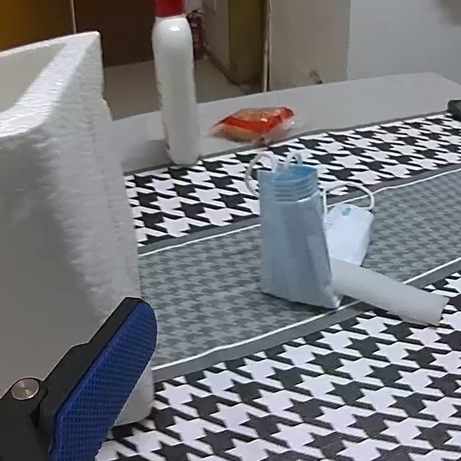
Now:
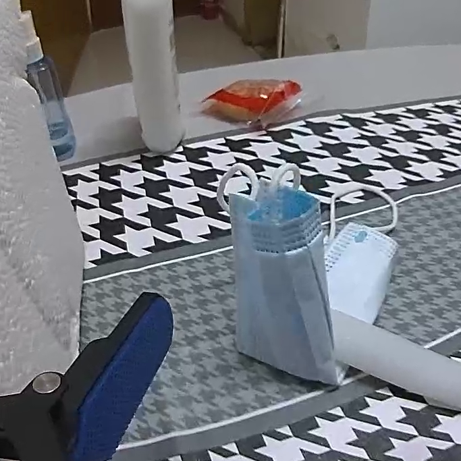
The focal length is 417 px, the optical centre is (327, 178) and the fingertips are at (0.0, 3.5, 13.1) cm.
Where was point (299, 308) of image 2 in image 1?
[308, 246]
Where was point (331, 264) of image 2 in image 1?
[327, 227]
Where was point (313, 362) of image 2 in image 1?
[318, 288]
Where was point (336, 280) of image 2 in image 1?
[331, 239]
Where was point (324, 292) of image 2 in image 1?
[324, 239]
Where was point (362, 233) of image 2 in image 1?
[347, 209]
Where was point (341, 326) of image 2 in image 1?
[337, 269]
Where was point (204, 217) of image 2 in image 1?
[226, 208]
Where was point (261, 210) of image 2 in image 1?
[281, 175]
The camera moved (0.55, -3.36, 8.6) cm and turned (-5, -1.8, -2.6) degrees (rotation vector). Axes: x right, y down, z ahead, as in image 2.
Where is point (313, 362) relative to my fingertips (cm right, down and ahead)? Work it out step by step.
Match in image 1: (318, 288)
Lens distortion: too large to triangulate
Estimated depth: about 16.4 cm
Right of the camera: about -0.6 cm
Down from the camera: about 7.8 cm
Offset = (right, down, depth) - fingertips = (-0.6, 7.8, 16.4) - (0.0, 3.5, 13.1) = (-0.6, 4.3, 3.3) cm
Between the fingers? no
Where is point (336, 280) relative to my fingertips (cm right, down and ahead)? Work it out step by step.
Match in image 1: (331, 239)
Lens distortion: small
Corrected for the turn = (331, 239) rotated by (5, 1.8, 2.6) degrees = (342, 203)
Parallax in y = 203 - 280 = -77 px
Pixels from centre = 203 - 178 = 25 px
Depth = (focal length * move down - pixels from centre * move ahead) / parallax = (417 * (-3.36) - 25 * 8.6) / (-77) = (-1401.12 - 215) / (-77) = -1616.12 / (-77) = 21.0 cm
Right of the camera: about 0.5 cm
Down from the camera: about 5.3 cm
Offset = (right, down, depth) - fingertips = (0.5, 5.3, 21.0) - (0.0, 3.5, 13.1) = (0.5, 1.8, 7.9) cm
Between the fingers? no
